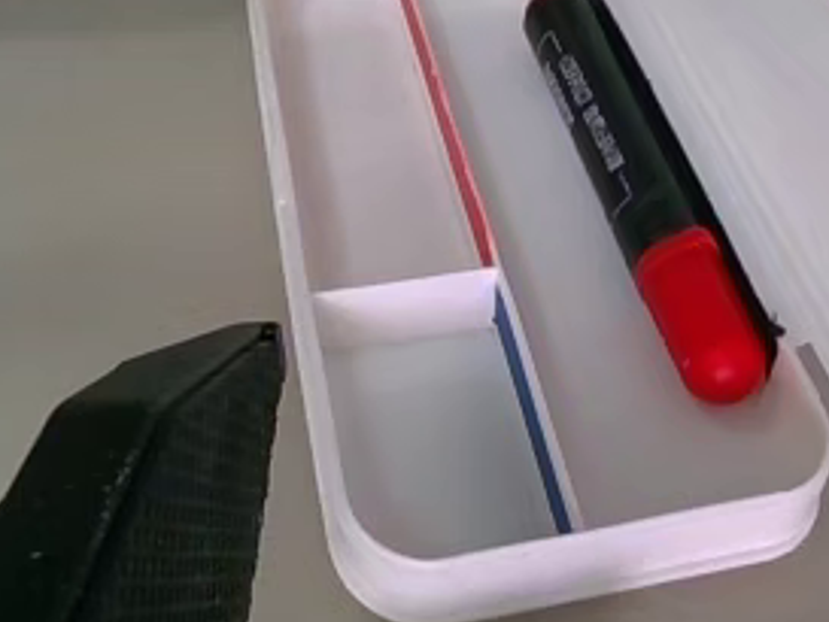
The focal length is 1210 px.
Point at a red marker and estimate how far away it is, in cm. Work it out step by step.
Position in the image: (684, 280)
Opposite edges: (608, 211), (679, 177)
Size in pixels = √((679 - 608)² + (211 - 177)²) = 79 px
Actual size ≈ 1.6 cm
Depth = focal length × actual size / size in pixels = 1210 × 1.6 / 79 = 24.5 cm
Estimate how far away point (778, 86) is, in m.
0.246
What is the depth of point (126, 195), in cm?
26.4
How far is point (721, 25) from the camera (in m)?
0.266
